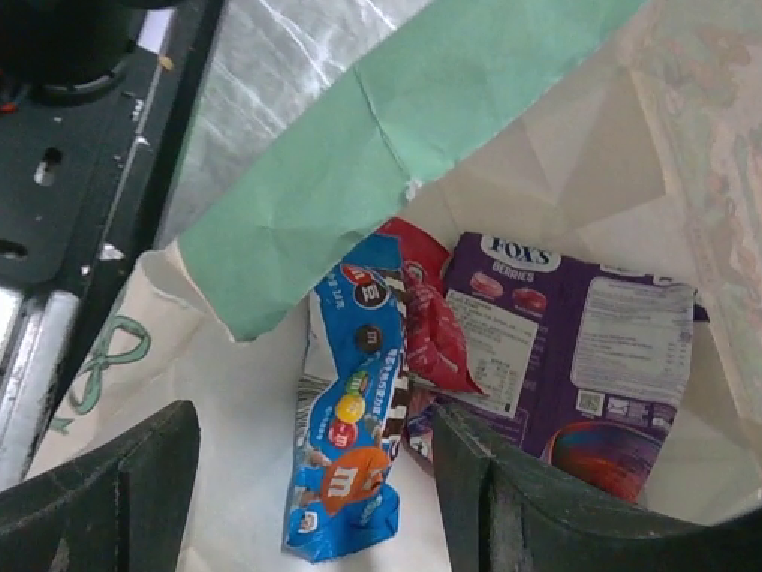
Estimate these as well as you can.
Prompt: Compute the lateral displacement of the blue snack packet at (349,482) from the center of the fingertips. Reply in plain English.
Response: It's 7 millimetres to the right.

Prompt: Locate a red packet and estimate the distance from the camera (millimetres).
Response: (424,318), 256 millimetres

